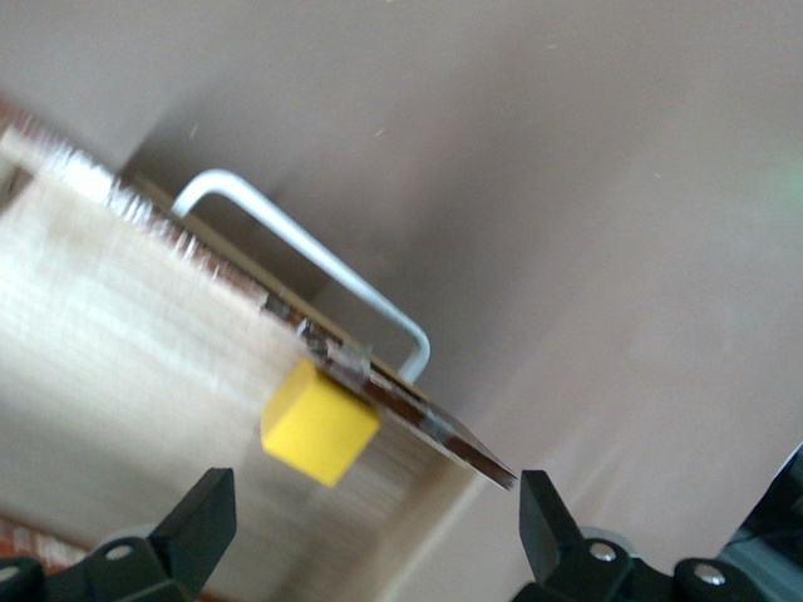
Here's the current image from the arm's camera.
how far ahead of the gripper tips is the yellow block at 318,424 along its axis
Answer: 113mm
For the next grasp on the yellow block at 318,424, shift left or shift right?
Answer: Left
